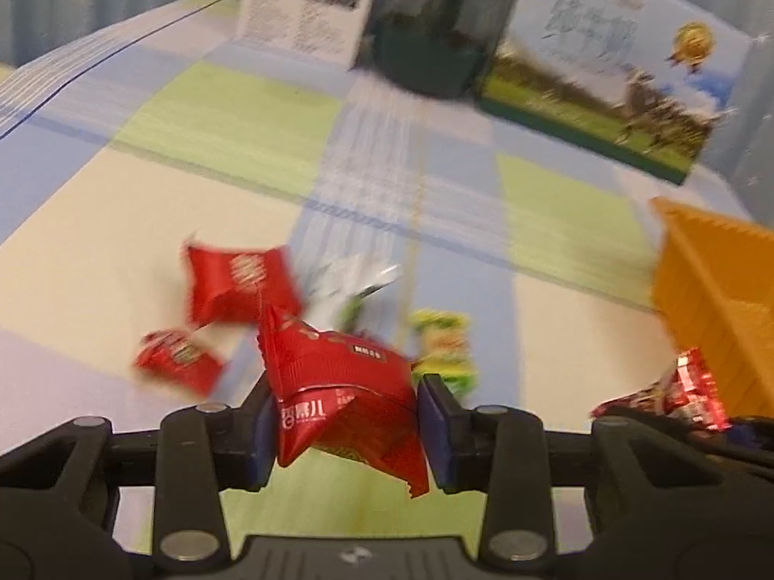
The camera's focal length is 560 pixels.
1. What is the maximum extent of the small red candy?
Roughly 0.039 m.
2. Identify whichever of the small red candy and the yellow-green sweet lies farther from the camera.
That's the yellow-green sweet.
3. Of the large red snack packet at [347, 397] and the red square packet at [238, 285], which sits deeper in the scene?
The red square packet is farther.
